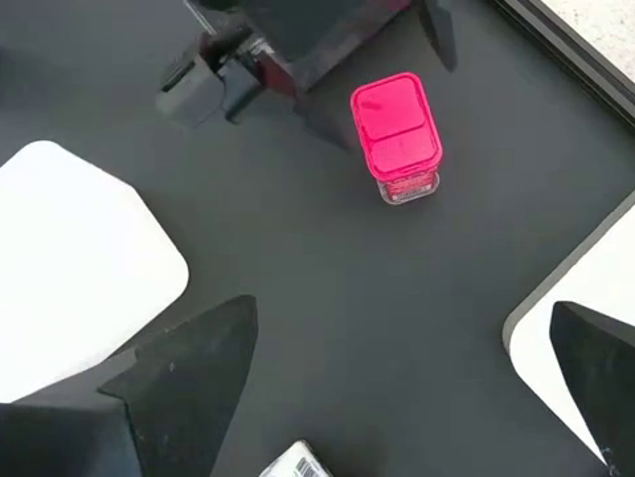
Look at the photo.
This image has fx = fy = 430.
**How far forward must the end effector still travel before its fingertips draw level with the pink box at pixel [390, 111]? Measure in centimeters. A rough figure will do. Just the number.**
20

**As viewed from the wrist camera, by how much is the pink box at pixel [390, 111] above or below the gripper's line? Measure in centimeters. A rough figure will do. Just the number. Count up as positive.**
+4

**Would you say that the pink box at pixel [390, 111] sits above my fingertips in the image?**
yes

